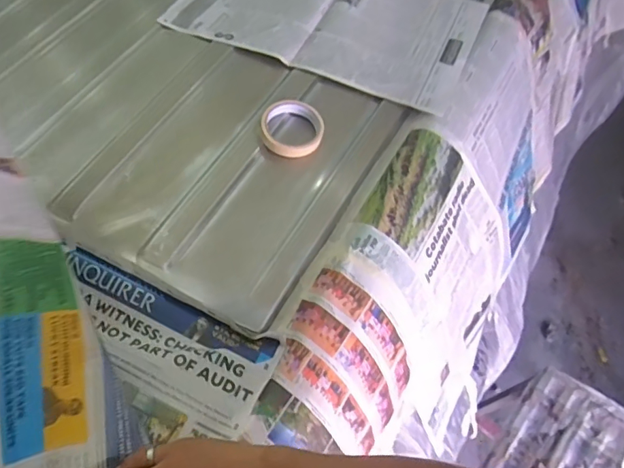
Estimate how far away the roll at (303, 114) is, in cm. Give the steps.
Edge pixels: (260, 128), (324, 128)
Physical size ≈ 9.4 cm
Size in pixels = 324 − 260 = 64 px
Focal length ≈ 470 px
Depth = focal length × physical size / size in pixels = 470 × 9.4 / 64 = 69.0 cm
